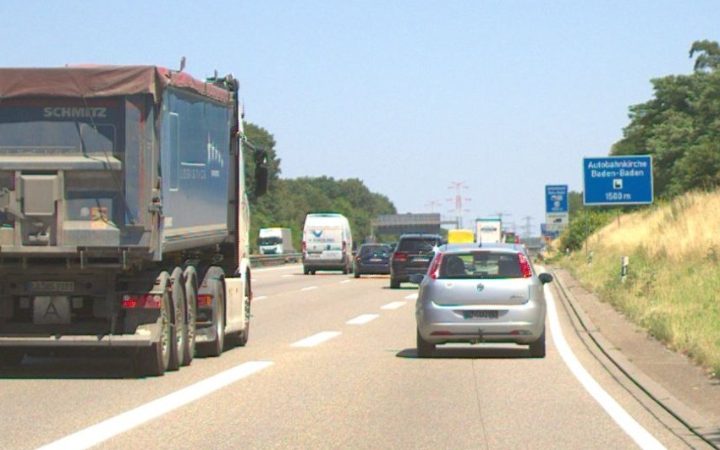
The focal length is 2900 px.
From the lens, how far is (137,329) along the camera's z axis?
30175 mm

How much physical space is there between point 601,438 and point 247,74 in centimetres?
1812

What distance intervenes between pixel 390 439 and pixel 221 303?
14.3 meters

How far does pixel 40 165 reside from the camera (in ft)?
97.1

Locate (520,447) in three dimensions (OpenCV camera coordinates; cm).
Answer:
(118, 162, 2119)

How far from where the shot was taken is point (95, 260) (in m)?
29.9

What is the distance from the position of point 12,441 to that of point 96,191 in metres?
8.96

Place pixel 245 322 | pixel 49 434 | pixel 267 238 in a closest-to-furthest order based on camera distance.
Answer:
pixel 49 434
pixel 245 322
pixel 267 238

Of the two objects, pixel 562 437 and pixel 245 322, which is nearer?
pixel 562 437

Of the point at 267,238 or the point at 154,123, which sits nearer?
the point at 154,123

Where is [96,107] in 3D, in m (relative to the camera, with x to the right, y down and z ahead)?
(-2.68, -1.19, 29.57)

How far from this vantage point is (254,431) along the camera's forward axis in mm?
22341

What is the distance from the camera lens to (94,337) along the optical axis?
1176 inches

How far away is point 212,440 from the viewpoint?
69.7ft

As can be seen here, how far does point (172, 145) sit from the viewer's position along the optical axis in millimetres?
29708

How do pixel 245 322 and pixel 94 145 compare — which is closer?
pixel 94 145

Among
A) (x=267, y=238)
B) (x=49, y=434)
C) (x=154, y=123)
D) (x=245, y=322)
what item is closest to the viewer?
(x=49, y=434)

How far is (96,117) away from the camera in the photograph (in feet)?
97.0

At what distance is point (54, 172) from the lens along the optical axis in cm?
2956

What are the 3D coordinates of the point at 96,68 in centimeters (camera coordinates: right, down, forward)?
(-269, -157, 2958)

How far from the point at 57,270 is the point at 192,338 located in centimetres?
246

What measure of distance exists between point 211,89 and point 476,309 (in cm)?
467

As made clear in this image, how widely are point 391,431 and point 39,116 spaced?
838 cm
